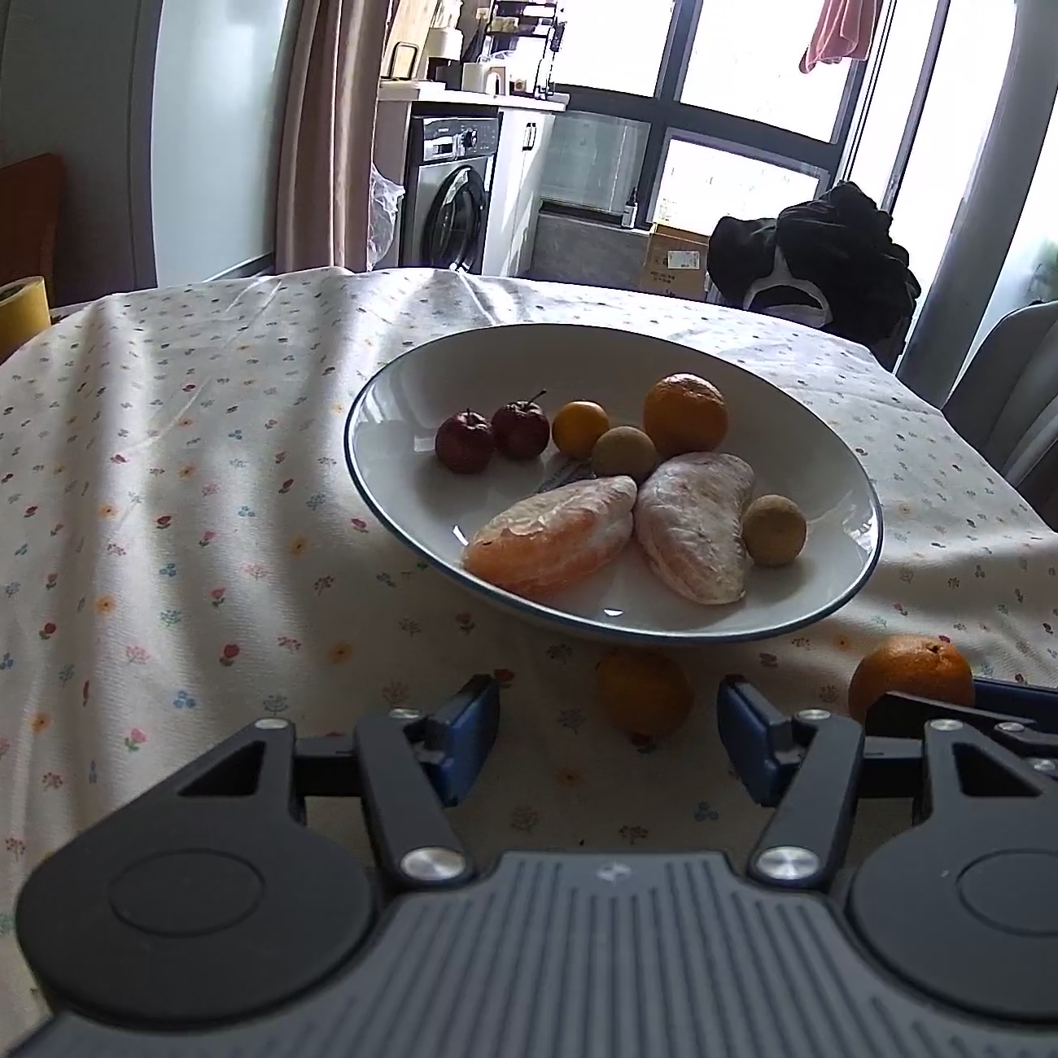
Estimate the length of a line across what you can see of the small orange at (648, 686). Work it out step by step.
Real size ≈ 2.5 cm
Opposite edges: (605, 716), (678, 667)
Size in pixels = sqrt((678 - 605)^2 + (716 - 667)^2) = 88 px
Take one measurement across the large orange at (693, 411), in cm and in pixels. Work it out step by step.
Real size ≈ 3.9 cm
Opposite edges: (642, 421), (727, 406)
Size in pixels = sqrt((727 - 642)^2 + (421 - 406)^2) = 86 px
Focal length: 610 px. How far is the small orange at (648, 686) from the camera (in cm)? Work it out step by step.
Depth = focal length * real size / size in pixels = 610 * 2.5 / 88 = 17.3 cm
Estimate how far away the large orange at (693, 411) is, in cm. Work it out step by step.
Depth = focal length * real size / size in pixels = 610 * 3.9 / 86 = 27.7 cm
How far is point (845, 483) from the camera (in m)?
0.239
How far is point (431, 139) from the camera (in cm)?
129.9
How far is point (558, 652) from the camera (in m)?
0.186
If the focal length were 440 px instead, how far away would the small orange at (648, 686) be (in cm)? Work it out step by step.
Depth = focal length * real size / size in pixels = 440 * 2.5 / 88 = 12.5 cm
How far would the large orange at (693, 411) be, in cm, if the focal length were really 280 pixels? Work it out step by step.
Depth = focal length * real size / size in pixels = 280 * 3.9 / 86 = 12.7 cm
